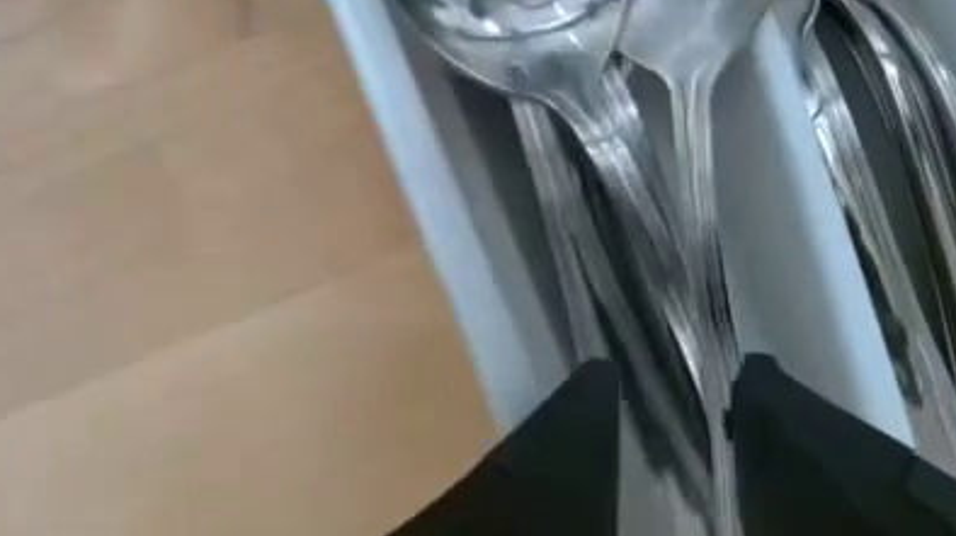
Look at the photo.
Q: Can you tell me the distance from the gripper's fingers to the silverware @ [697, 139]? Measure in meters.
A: 0.048m
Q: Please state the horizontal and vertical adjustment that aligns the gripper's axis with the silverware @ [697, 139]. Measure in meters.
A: right: 0.007m / up: 0.029m
